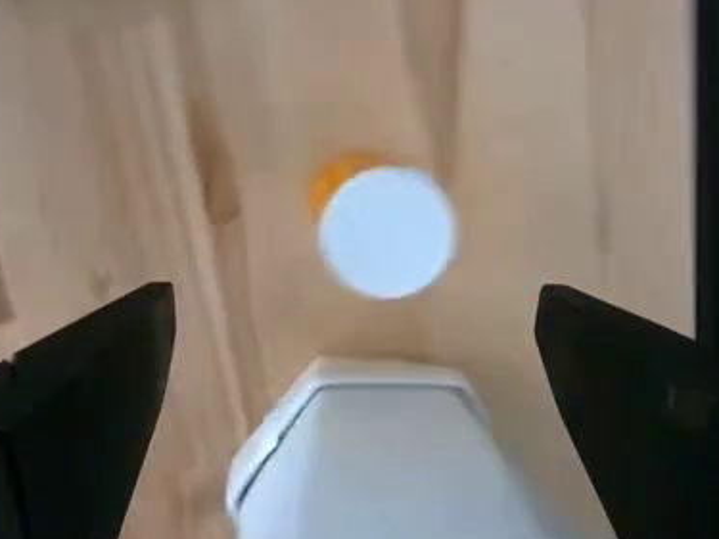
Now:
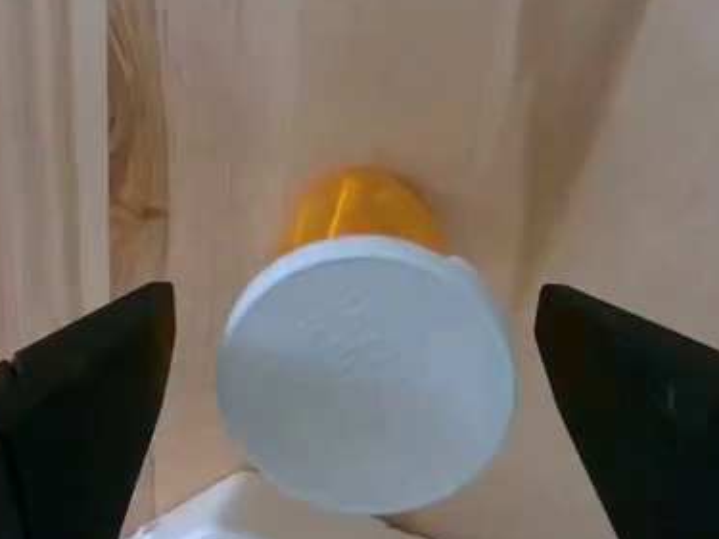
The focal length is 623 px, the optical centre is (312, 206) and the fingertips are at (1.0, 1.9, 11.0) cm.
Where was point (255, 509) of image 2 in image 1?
[334, 366]
